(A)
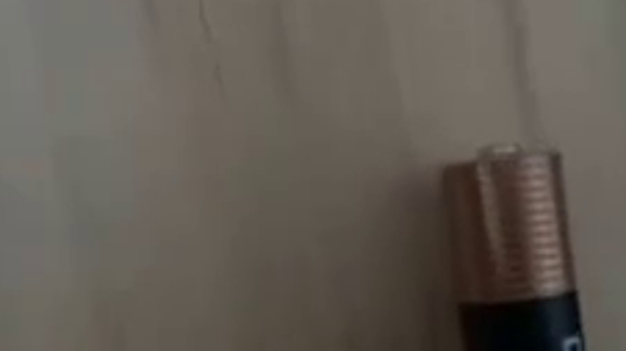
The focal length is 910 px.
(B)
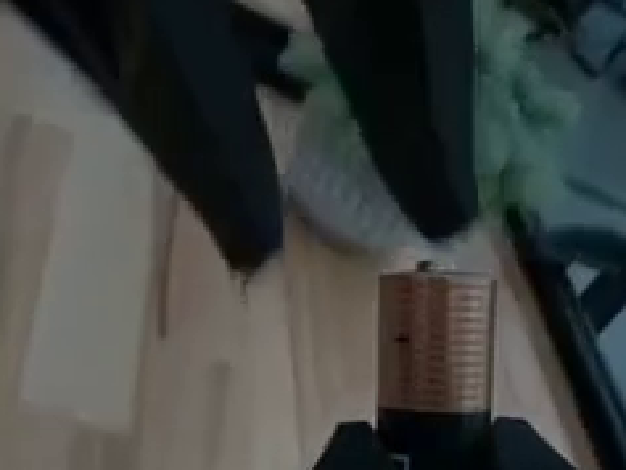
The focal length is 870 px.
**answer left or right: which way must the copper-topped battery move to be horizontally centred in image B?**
left

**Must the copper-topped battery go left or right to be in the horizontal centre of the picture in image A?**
left

